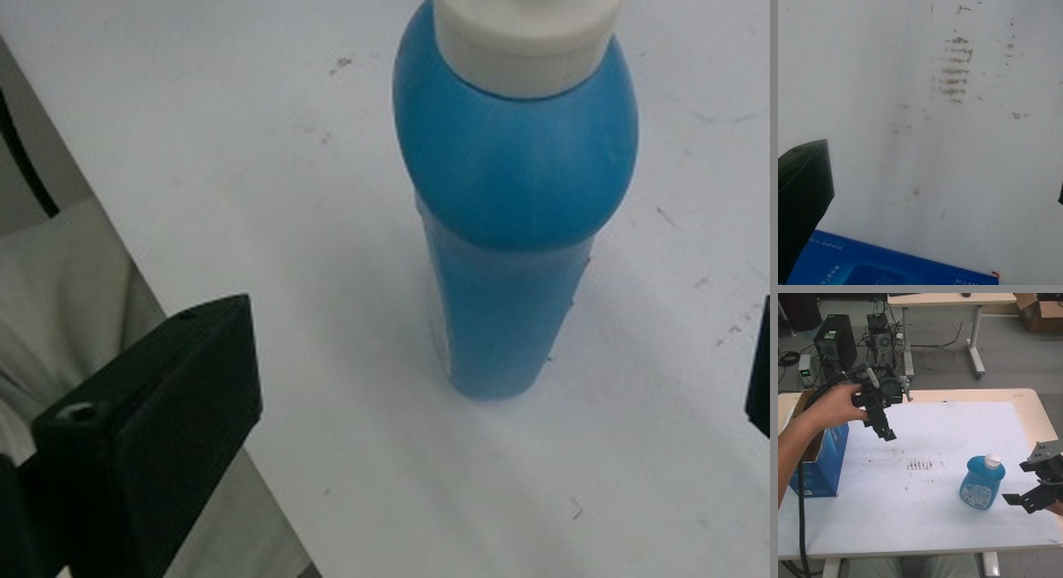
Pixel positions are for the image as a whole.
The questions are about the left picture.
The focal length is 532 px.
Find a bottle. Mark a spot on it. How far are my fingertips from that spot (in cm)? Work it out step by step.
Where the fingertips would meet: at (494, 315), depth ≈ 11.2 cm
Bottle: at (510, 198), depth ≈ 10.1 cm
Ahead = object depth − fingertip depth = 10.1 − 11.2 = -1.1 cm
Right of the fingertips ≈ 0.2 cm
Down from the fingertips ≈ -2.3 cm
Straight-line distance = √(ahead² + right² + down²) = √((-1.1)² + 0.2² + (-2.3)²) = 2.6 cm
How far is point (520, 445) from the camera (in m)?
0.238
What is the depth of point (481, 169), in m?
0.100
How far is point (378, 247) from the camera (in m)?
0.278
